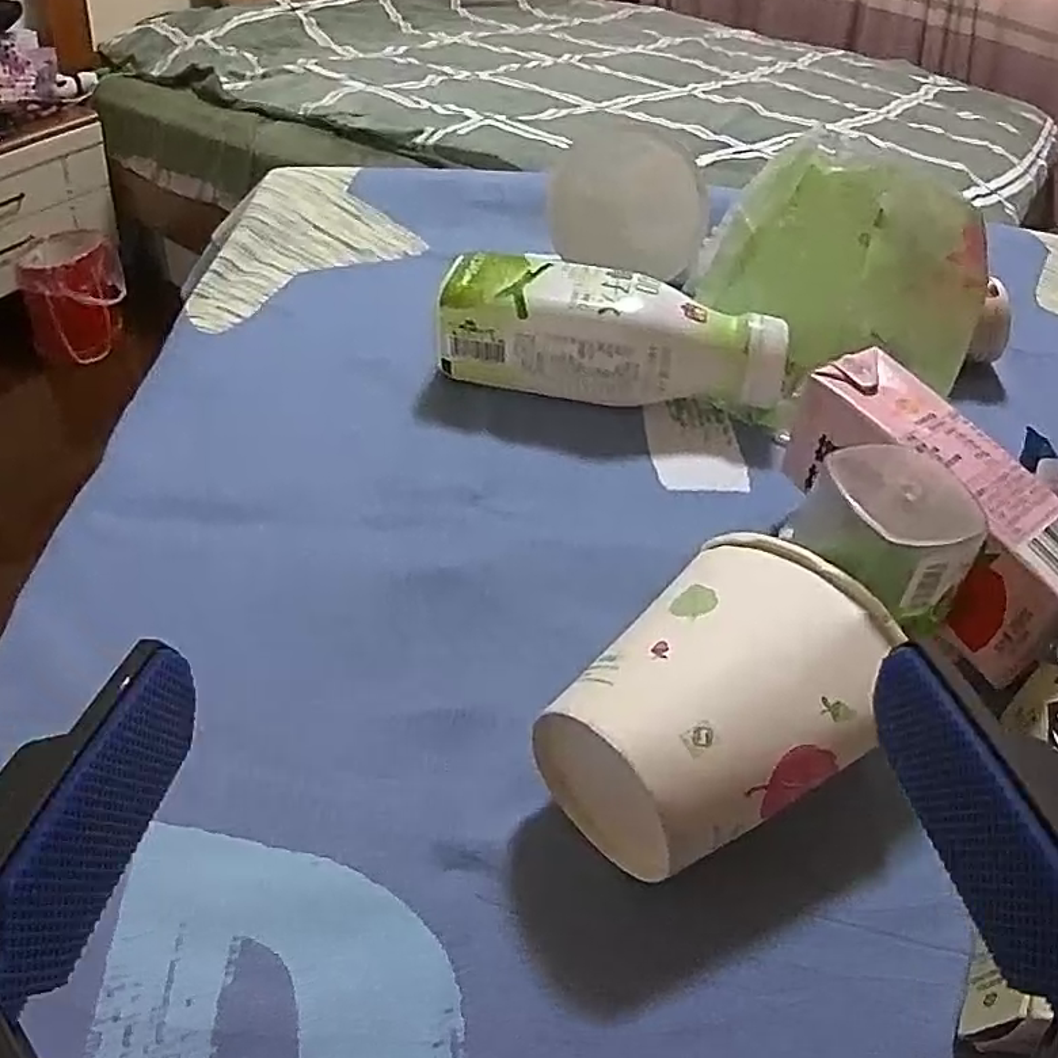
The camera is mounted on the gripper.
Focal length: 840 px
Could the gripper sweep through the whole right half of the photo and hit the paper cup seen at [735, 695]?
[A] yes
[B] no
A
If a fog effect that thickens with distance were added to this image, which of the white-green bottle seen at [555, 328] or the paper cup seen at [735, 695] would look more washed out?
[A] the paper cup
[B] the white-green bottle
B
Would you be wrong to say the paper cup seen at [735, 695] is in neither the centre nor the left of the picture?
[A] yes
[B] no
B
